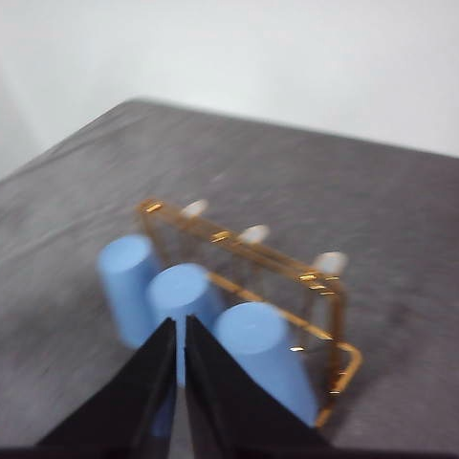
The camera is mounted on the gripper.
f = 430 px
Input: How far in front of the end effector tip, along its axis, is the cups in cm? Round it.
Output: 24 cm
